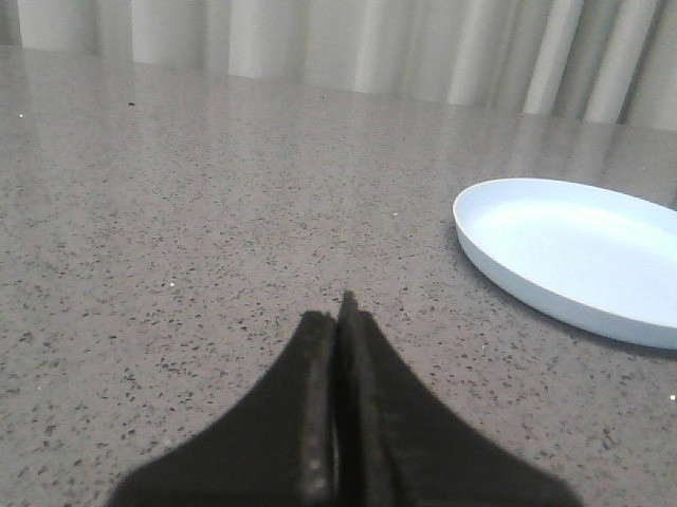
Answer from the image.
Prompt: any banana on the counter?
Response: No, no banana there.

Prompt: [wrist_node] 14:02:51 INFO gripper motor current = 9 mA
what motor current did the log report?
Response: 9 mA

Prompt: Could you estimate how far the spot at (474, 41) is from the camera, in inches? Roughly is fine.
Response: 27 inches

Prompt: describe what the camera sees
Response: A shallow white dish sits at the right on a speckled brownish-grey surface, with the dark gripper at the bottom and a pale ridged wall behind.

Prompt: The plate located at (577, 257) vs the spot at (22, 256), which is nearer the lens?
Response: the spot at (22, 256)

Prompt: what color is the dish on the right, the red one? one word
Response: White

